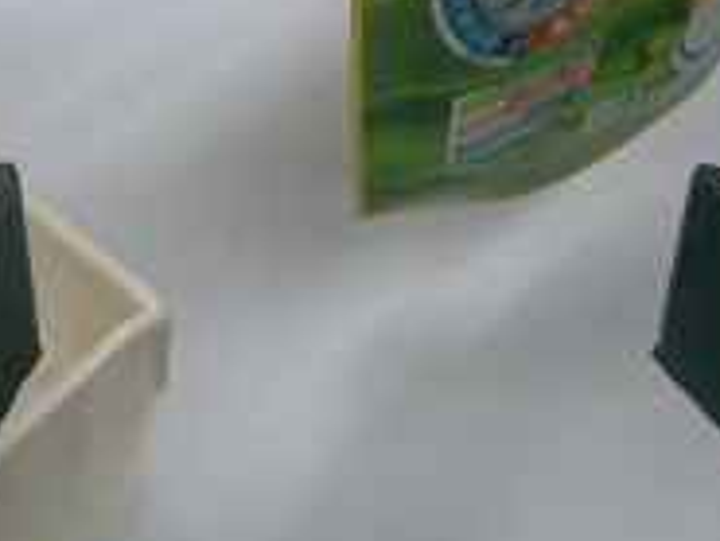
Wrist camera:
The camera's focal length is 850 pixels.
[request] Can you tell how far pixel [609, 352] is from the camera?
[reply] 257mm
[request] Tell me the distance from the viewpoint to pixel [200, 118].
[reply] 278mm
[request] Out of pixel [103, 243] and pixel [36, 535], which one is the farther away?
[reply] pixel [103, 243]
